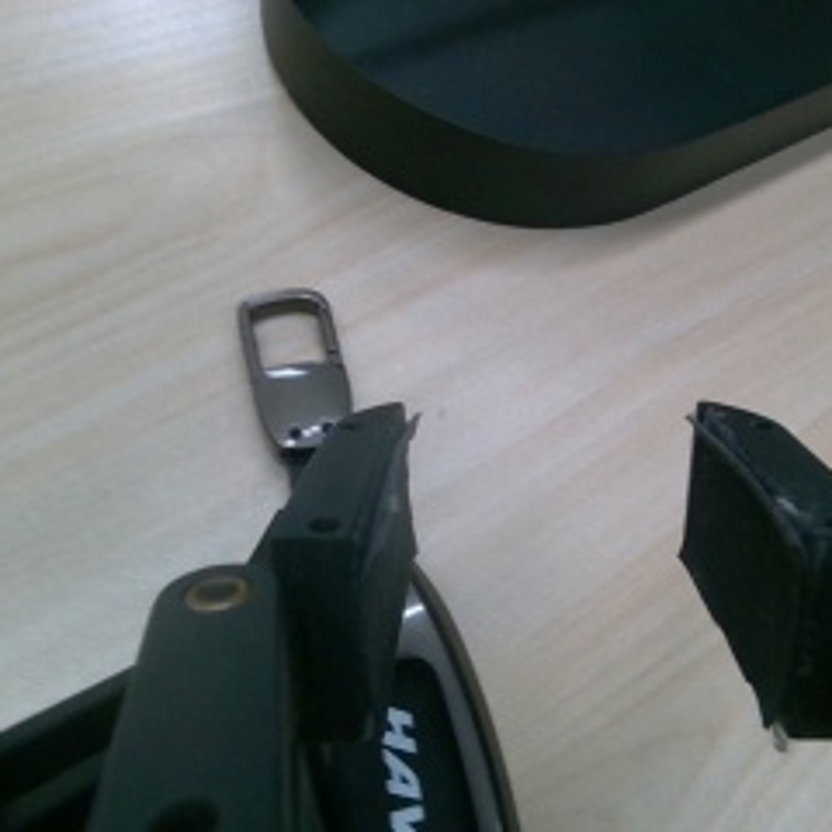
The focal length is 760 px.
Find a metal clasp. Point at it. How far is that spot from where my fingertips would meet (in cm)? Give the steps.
Where the fingertips would meet: at (542, 466), depth: about 11.4 cm
Metal clasp: at (303, 390), depth: about 16.8 cm
Ahead = object depth - fingertip depth = 16.8 - 11.4 = 5.4 cm
Right of the fingertips: about -4.9 cm
Down from the fingertips: about -1.3 cm
Distance = sqrt(ahead^2 + right^2 + down^2) = sqrt(5.4^2 + (-4.9)^2 + (-1.3)^2) = 7.4 cm
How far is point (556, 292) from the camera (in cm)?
19.9
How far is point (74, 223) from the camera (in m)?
0.178
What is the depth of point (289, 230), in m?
0.190
